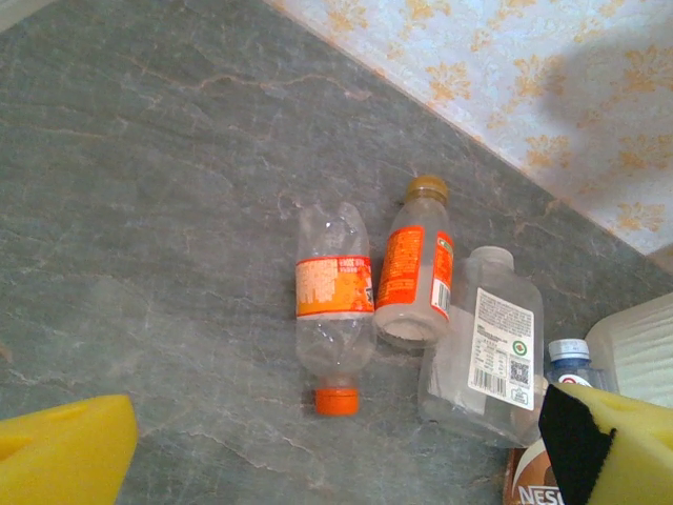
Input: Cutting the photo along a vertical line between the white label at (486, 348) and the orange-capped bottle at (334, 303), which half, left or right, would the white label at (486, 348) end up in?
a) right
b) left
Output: a
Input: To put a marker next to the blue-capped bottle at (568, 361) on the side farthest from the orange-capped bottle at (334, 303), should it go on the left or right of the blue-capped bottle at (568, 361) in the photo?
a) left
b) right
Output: b
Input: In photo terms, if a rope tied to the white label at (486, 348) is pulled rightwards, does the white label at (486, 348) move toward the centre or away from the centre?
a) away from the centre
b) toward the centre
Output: a
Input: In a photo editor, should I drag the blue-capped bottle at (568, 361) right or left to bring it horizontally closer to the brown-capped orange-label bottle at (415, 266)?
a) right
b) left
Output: b
